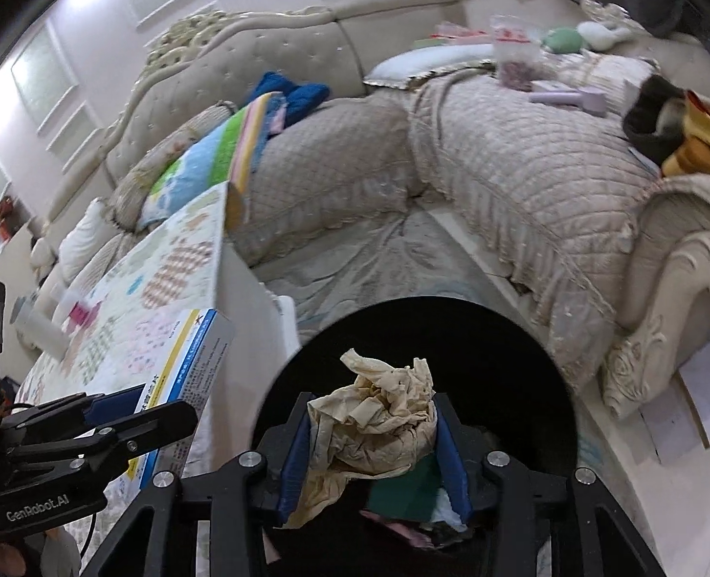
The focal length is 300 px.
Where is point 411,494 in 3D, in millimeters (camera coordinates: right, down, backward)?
(54, 195, -236)

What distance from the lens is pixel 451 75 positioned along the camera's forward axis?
836 millimetres

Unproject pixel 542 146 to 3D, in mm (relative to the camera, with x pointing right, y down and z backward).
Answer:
(354, -289, -456)

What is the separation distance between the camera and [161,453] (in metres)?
0.111

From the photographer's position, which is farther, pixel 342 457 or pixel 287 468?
pixel 342 457

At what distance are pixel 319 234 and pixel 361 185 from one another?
250 millimetres

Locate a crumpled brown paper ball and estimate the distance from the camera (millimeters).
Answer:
[376, 428], 93 millimeters

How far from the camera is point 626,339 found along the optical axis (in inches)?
14.41

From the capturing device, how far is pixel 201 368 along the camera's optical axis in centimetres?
14.0

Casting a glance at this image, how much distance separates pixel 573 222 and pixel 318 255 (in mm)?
852

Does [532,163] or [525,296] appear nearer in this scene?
[532,163]

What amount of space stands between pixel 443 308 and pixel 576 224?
1.254 ft

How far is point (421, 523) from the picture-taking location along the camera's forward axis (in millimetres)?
225

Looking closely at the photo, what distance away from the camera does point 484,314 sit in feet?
0.596

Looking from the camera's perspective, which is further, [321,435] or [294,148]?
[294,148]

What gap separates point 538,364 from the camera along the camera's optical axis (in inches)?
5.97

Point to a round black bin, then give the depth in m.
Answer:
(537,368), 0.153 m

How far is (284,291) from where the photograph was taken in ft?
3.366

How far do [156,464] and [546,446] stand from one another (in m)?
0.218
